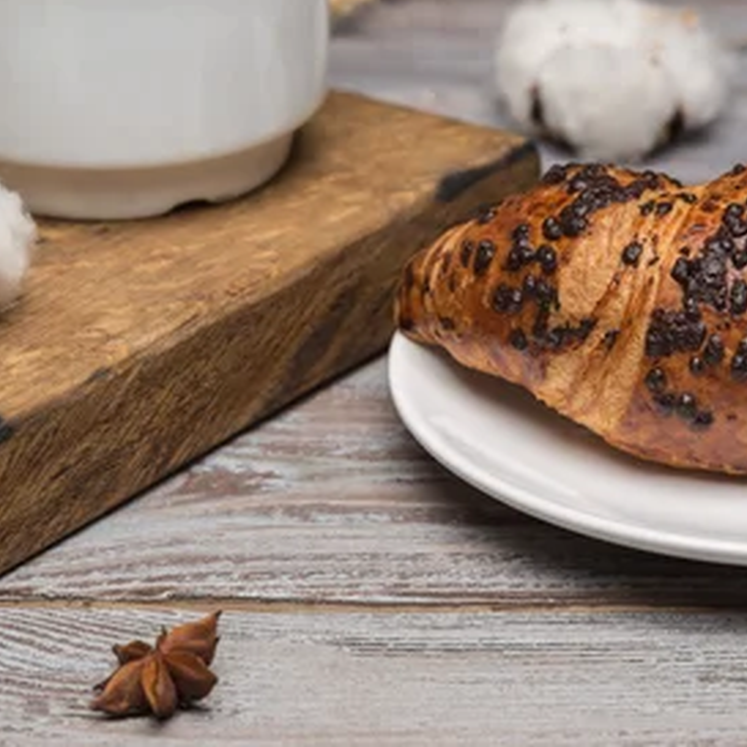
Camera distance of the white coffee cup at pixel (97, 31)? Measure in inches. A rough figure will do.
29 inches, roughly.
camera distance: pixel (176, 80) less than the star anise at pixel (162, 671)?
Nope.
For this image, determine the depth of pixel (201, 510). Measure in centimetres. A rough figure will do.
Depth: 71 centimetres.
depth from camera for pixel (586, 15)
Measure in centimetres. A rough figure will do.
I'd say 90 centimetres.
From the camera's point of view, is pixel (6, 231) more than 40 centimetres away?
Yep.
